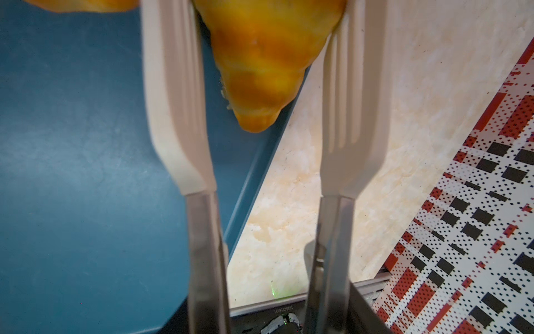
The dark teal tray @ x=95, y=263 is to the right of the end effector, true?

nope

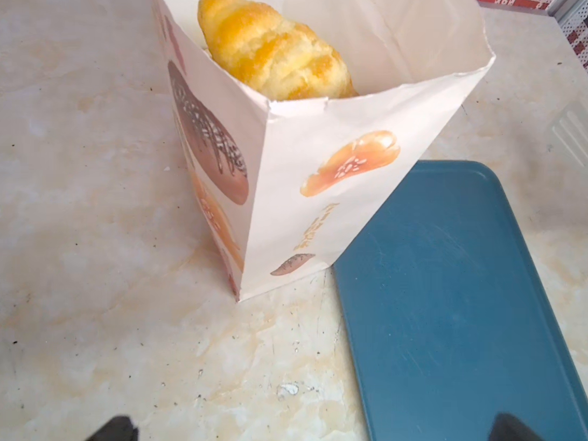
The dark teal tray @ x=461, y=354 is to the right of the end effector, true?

yep

